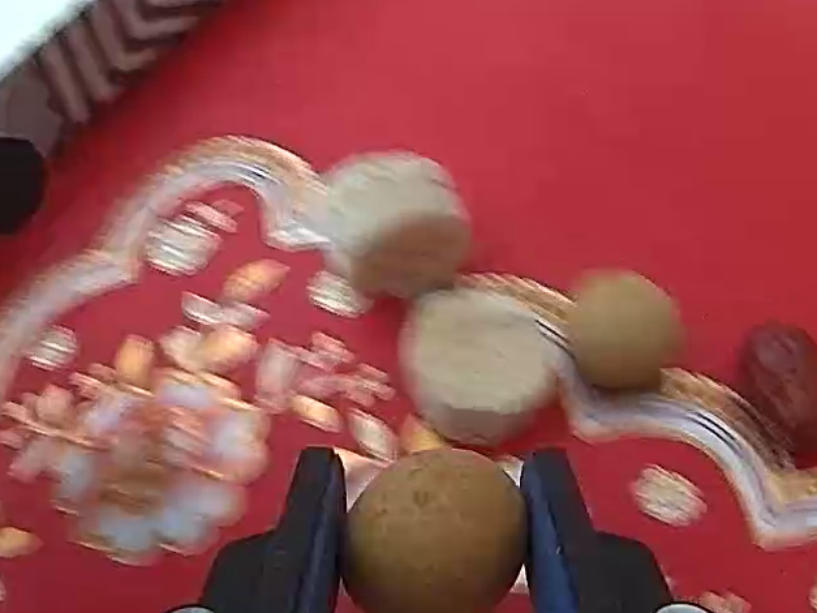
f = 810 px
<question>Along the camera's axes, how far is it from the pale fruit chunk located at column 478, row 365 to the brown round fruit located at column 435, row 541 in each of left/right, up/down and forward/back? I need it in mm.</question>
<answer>left by 10 mm, then down by 16 mm, then back by 61 mm</answer>
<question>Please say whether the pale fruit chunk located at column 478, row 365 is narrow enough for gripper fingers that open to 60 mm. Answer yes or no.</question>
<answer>yes</answer>
